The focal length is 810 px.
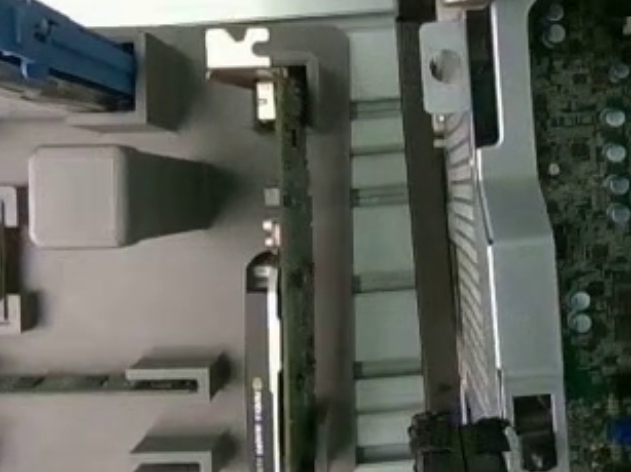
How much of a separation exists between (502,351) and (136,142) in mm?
229

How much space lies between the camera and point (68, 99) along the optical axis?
30.4 centimetres

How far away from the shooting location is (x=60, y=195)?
9.22 inches

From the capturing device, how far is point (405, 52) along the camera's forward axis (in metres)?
0.348

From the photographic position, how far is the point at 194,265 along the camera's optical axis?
0.376 meters

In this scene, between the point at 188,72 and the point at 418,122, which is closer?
the point at 418,122

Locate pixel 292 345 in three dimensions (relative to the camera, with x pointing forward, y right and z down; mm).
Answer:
(306, -8, 41)

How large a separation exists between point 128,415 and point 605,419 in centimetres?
21.4

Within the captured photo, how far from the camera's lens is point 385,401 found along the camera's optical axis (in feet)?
1.233

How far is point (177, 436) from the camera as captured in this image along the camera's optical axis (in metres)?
0.380

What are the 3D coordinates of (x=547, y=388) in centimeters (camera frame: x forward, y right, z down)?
(20.1, 5.9, 3.9)

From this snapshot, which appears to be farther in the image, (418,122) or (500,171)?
(418,122)

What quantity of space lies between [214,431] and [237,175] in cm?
11.7

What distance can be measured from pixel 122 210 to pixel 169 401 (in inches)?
6.65

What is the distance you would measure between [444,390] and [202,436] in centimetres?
11.2

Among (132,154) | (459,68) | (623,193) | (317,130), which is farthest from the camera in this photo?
(317,130)

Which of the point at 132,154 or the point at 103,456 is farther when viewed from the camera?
the point at 103,456

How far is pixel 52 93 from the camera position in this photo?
0.290 m

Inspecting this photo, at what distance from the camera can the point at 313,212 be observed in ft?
1.200

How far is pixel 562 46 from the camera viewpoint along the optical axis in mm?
337

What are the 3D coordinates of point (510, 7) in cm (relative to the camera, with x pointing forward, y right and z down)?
(21.0, 5.2, -6.1)

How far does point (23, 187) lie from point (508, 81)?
245 millimetres

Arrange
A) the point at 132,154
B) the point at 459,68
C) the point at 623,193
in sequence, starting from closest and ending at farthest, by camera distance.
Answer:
the point at 459,68 < the point at 132,154 < the point at 623,193
